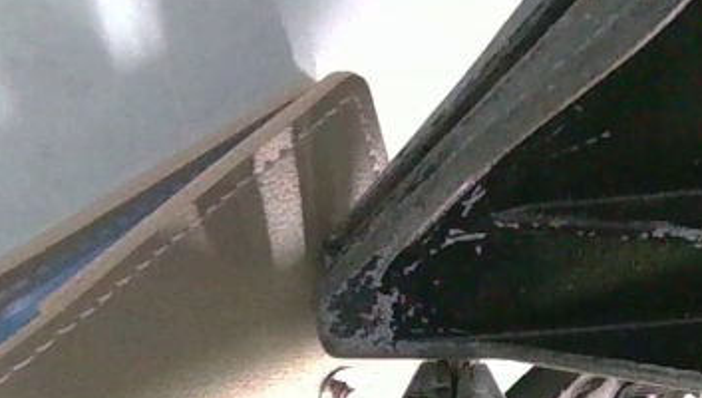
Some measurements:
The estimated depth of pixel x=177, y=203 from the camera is 12.0 cm.
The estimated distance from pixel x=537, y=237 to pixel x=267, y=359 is 5.3 cm.
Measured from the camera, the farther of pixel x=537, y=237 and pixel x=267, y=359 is pixel x=267, y=359.
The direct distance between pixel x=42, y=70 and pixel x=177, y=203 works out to 2.3 cm.
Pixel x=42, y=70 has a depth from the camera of 11.0 cm.
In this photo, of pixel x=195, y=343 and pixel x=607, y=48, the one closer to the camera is pixel x=607, y=48.
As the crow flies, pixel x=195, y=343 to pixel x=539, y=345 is 5.2 cm.
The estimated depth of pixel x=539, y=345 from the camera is 12.1 cm.
